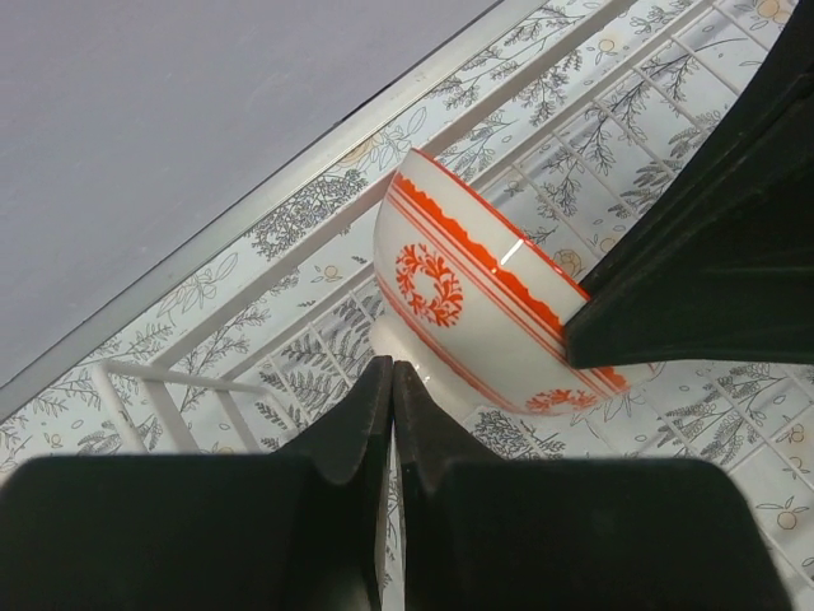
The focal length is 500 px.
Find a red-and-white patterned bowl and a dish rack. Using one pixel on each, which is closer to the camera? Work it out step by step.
Red-and-white patterned bowl: pixel (478, 302), depth ≈ 13.5 cm
Dish rack: pixel (742, 416), depth ≈ 25.0 cm
Compare the depths: 13.5 < 25.0
Closer to the camera: red-and-white patterned bowl
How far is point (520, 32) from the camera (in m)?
0.32
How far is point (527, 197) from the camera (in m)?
0.29
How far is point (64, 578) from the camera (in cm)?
2.9
